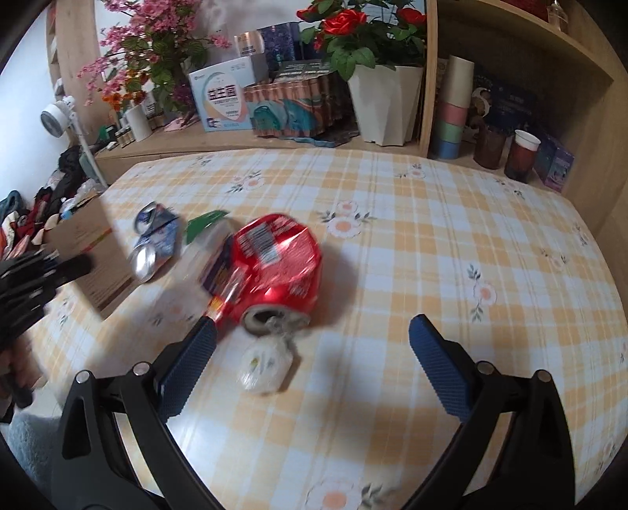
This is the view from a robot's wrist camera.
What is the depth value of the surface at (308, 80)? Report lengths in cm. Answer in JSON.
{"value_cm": 42.3}
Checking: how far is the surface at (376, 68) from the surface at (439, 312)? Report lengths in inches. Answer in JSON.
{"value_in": 16.5}
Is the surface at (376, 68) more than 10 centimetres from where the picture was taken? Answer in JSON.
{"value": true}
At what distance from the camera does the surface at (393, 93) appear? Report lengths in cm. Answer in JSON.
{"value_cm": 38.2}
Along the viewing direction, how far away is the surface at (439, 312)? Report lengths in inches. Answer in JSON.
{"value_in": 7.7}
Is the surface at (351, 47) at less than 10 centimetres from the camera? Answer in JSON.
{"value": false}
